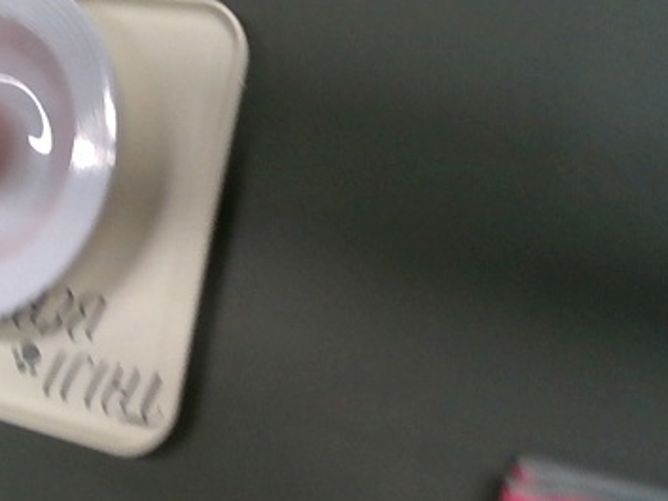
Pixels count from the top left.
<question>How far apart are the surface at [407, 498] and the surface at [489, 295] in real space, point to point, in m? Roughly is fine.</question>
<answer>roughly 0.12 metres</answer>
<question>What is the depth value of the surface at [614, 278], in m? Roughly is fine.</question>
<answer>roughly 0.38 metres</answer>
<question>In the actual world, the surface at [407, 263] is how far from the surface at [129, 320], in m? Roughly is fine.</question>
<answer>roughly 0.16 metres</answer>
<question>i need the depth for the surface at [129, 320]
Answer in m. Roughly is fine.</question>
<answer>roughly 0.42 metres</answer>
